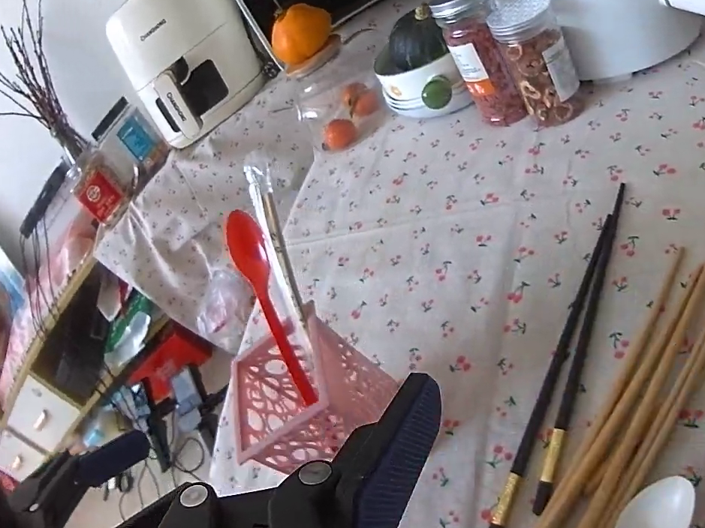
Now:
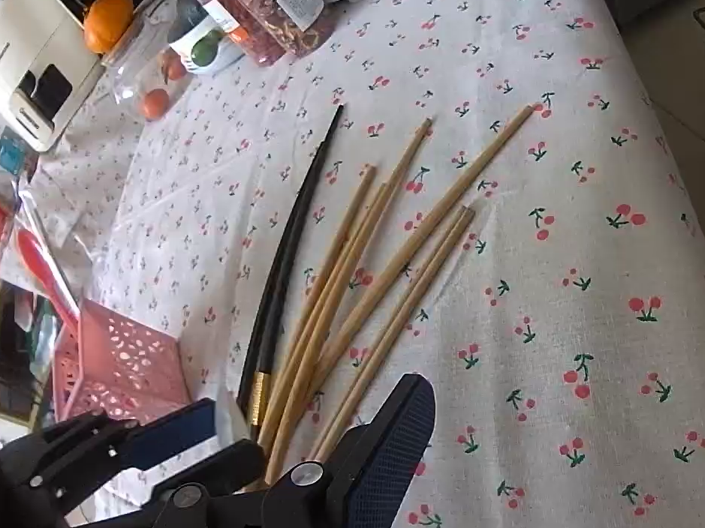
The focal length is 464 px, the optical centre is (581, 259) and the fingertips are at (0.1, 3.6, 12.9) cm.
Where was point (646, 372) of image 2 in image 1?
out of view
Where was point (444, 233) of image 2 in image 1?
out of view
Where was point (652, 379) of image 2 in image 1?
out of view
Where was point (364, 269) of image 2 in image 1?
[690, 339]
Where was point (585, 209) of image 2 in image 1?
out of view
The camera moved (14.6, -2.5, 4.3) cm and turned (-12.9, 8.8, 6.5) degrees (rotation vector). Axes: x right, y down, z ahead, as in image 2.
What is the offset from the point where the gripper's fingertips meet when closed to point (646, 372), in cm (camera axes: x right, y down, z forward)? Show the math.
Same point in image 1: out of view, so can't triangulate
Depth by eye ≈ 18.7 cm
Right of the camera ≈ 2.7 cm
Down from the camera ≈ 4.7 cm
Offset = (right, down, depth) − fingertips = (2.7, 4.7, 18.7) − (0.1, 3.6, 12.9) = (2.6, 1.1, 5.8) cm
Between the fingers? no
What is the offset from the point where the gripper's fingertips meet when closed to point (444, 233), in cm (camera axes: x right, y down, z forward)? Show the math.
Same point in image 1: out of view, so can't triangulate
Depth by eye ≈ 23.5 cm
Right of the camera ≈ -7.2 cm
Down from the camera ≈ -1.3 cm
Offset = (right, down, depth) − fingertips = (-7.2, -1.3, 23.5) − (0.1, 3.6, 12.9) = (-7.3, -4.9, 10.6) cm
Between the fingers? no
